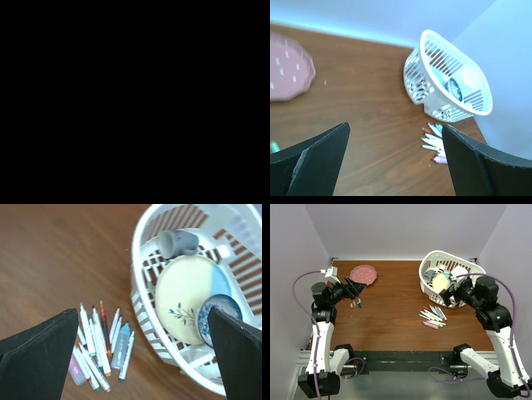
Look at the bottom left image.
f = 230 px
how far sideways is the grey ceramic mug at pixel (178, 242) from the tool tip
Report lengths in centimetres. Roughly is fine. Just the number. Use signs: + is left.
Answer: -8
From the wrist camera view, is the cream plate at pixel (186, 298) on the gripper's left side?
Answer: no
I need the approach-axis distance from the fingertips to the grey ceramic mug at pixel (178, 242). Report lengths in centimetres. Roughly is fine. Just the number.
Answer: 33
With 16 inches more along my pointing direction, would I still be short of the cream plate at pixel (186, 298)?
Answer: no
